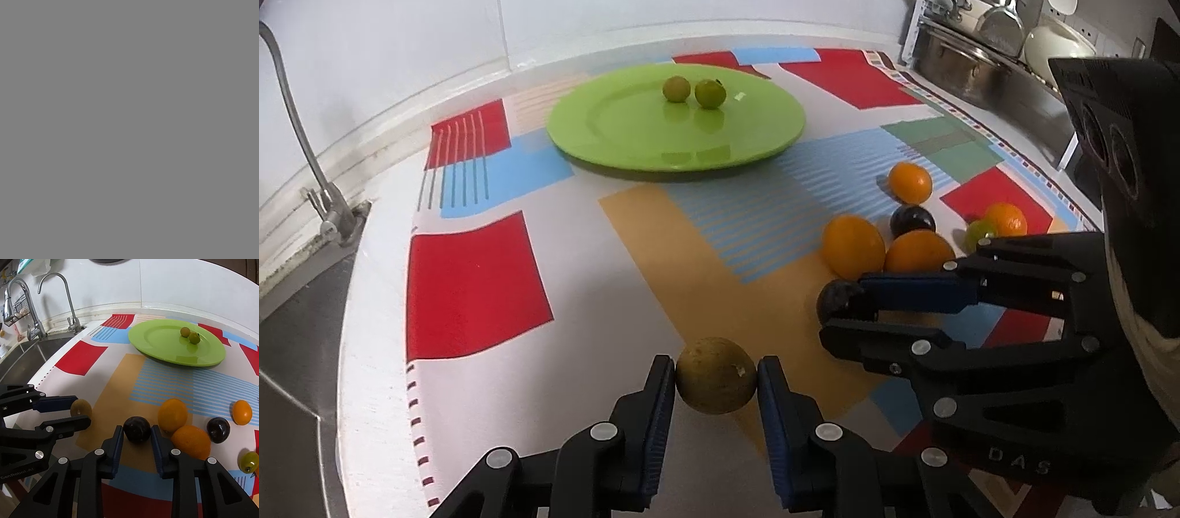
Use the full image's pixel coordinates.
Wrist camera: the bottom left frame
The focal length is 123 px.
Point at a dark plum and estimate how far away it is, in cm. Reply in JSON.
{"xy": [137, 429], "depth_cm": 11.1}
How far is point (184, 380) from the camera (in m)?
0.179
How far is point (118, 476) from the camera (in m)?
0.104
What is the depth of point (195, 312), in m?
0.293
